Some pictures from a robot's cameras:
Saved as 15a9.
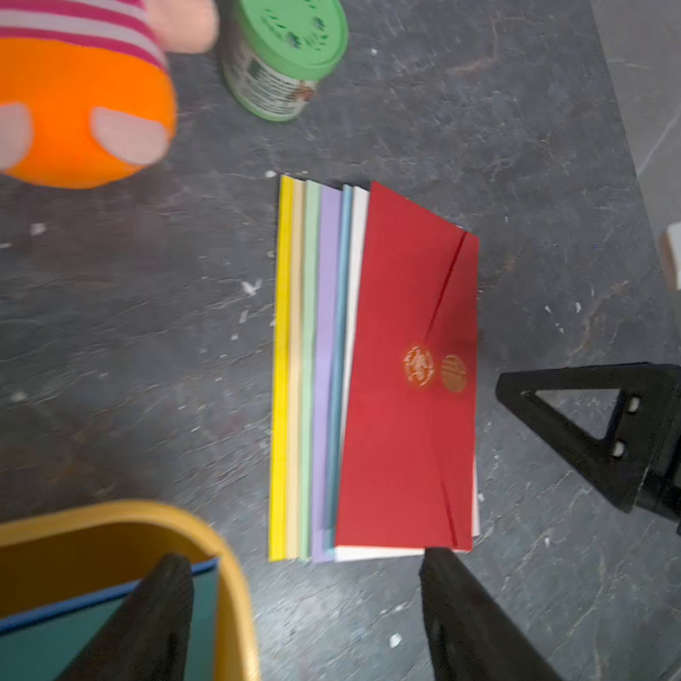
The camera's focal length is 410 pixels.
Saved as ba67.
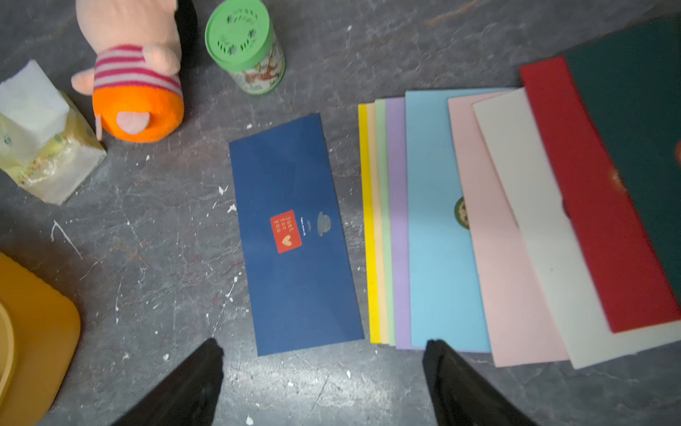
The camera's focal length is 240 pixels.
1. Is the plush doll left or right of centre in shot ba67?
Left
